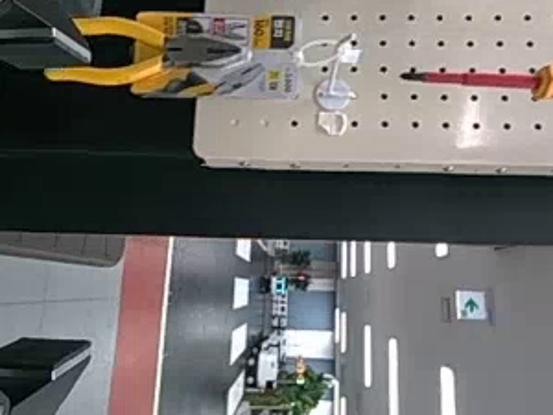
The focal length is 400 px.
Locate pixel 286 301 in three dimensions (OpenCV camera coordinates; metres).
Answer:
(0.149, 1.382, 5.909)

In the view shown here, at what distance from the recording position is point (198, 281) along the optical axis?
12.413 ft

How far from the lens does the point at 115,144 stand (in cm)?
42.6

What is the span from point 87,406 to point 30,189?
2348 millimetres

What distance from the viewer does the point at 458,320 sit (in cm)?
351.2

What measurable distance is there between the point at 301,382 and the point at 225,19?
6025mm

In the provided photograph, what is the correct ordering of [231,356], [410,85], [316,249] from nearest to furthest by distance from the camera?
[410,85] → [231,356] → [316,249]

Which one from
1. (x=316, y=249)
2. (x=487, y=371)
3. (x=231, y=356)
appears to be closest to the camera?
(x=487, y=371)

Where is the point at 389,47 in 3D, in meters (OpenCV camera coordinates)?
(0.115, -0.162, 0.400)

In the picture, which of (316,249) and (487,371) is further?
(316,249)

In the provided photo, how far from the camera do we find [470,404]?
316.4 cm

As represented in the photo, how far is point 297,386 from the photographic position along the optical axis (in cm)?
571.9

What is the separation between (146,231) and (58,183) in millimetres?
115

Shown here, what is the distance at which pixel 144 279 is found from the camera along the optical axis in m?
2.99

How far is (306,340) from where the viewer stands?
19.071 ft

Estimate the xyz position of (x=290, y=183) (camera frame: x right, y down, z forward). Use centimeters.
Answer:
(1.4, -2.5, 41.2)

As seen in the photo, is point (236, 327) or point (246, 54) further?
point (236, 327)

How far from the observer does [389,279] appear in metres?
4.84

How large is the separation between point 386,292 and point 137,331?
3042 millimetres

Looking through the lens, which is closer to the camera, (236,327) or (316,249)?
(236,327)

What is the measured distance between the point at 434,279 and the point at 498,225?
12.704ft

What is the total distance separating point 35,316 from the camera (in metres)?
1.78

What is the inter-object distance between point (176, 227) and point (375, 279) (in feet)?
16.51
